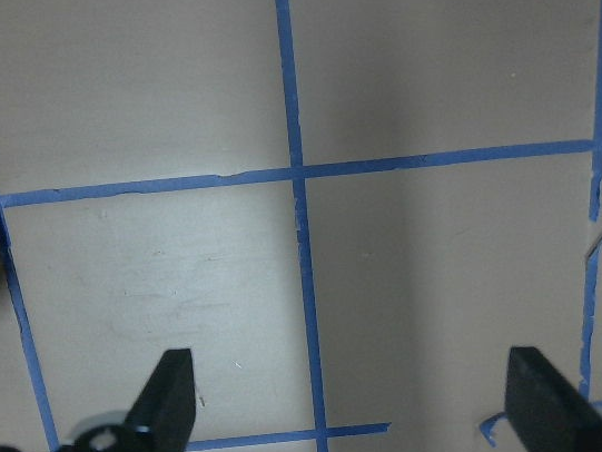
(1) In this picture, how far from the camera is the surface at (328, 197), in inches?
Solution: Roughly 16 inches
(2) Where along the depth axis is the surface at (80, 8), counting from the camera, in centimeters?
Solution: Roughly 37 centimeters
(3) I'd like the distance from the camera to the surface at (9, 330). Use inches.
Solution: Roughly 17 inches
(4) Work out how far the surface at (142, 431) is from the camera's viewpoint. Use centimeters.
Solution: Roughly 11 centimeters
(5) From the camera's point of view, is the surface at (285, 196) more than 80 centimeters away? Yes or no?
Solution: No
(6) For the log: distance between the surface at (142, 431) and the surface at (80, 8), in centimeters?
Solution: Roughly 35 centimeters
